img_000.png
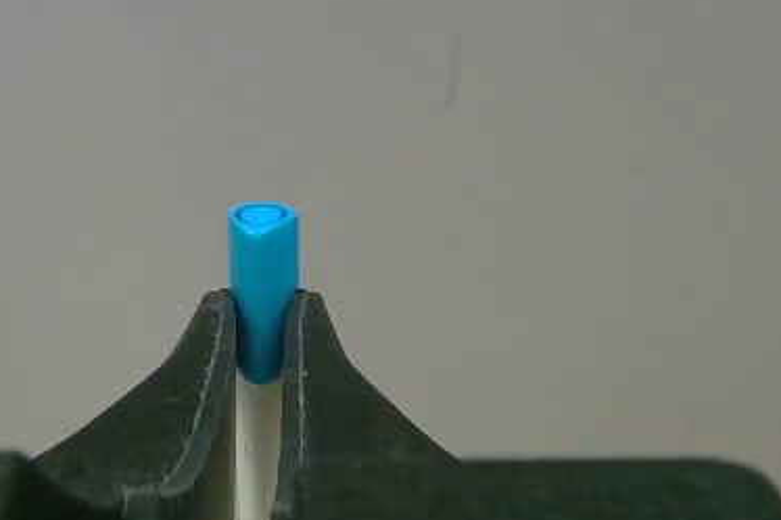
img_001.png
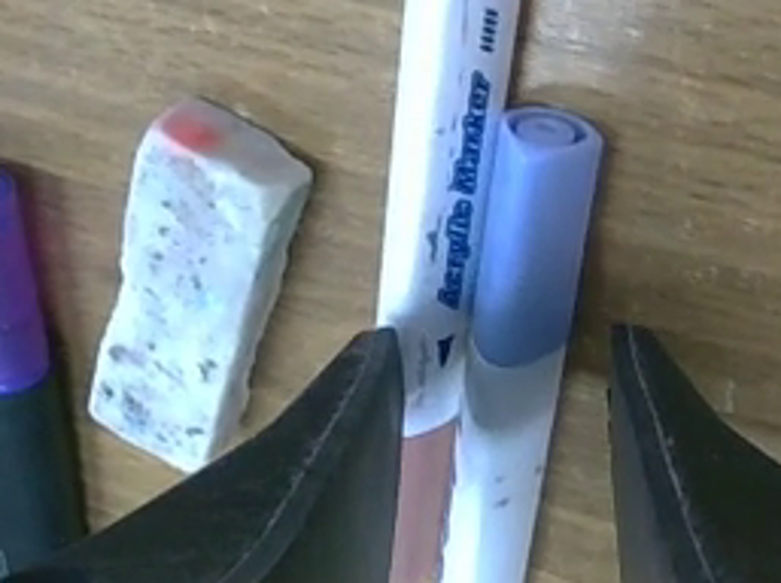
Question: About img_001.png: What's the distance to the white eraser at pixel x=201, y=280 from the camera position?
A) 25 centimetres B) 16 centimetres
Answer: B) 16 centimetres

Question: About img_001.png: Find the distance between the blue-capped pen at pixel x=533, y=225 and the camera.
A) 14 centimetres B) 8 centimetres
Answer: A) 14 centimetres

